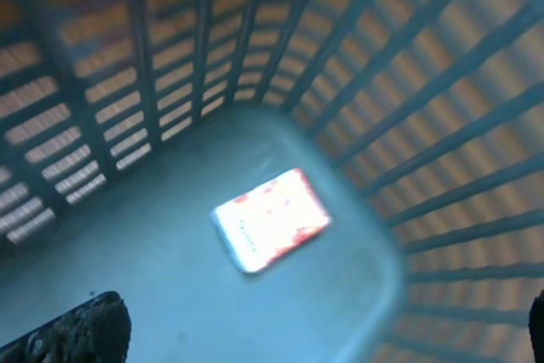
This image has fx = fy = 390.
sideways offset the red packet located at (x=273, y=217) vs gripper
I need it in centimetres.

left by 4.4 centimetres

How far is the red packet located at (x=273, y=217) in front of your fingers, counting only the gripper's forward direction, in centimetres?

18.1 centimetres

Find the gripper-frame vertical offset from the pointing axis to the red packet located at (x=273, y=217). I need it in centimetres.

down by 8.7 centimetres

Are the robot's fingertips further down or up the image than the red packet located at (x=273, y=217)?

down

